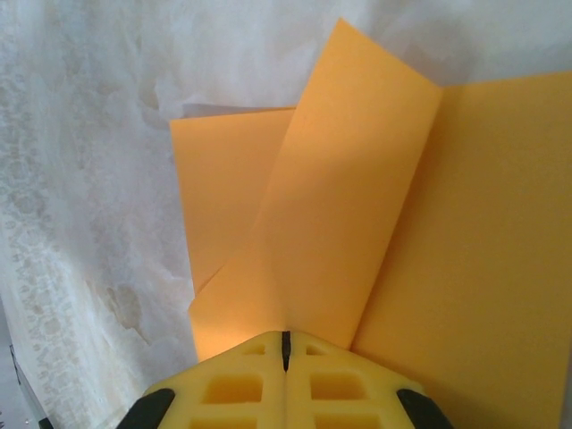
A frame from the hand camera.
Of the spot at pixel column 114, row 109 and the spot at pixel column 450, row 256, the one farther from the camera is the spot at pixel column 114, row 109.
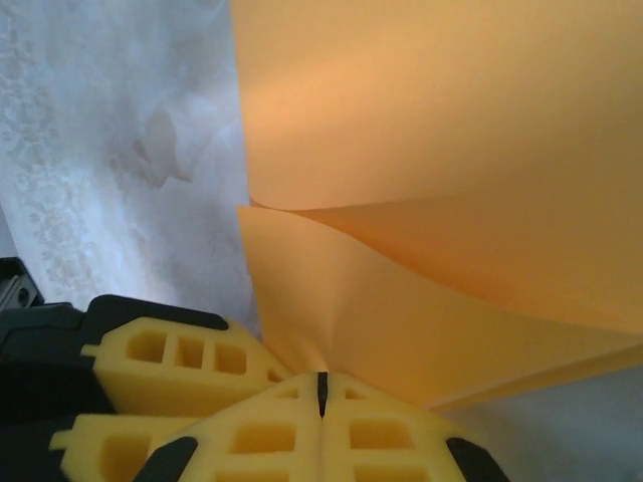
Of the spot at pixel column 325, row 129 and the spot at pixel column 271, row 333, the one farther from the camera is the spot at pixel column 271, row 333.
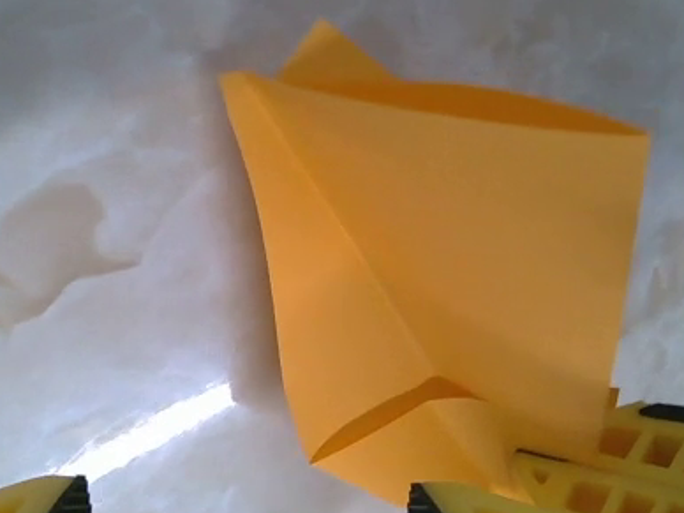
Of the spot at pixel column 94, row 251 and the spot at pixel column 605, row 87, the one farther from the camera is the spot at pixel column 605, row 87.
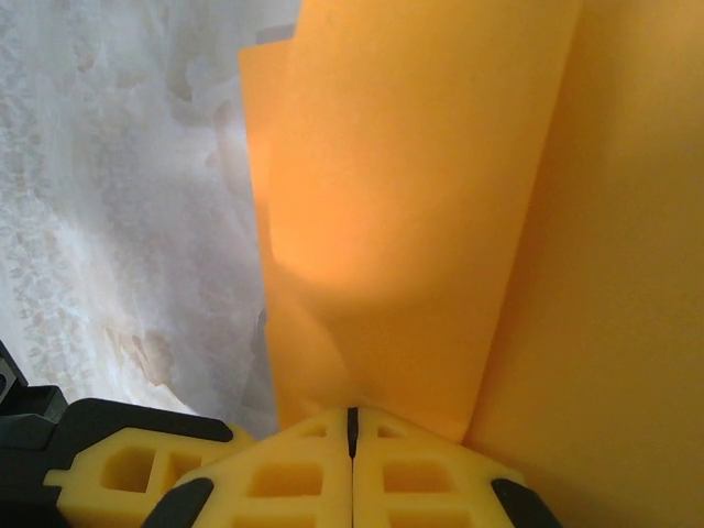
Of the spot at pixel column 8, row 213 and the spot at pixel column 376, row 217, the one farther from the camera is the spot at pixel column 8, row 213.
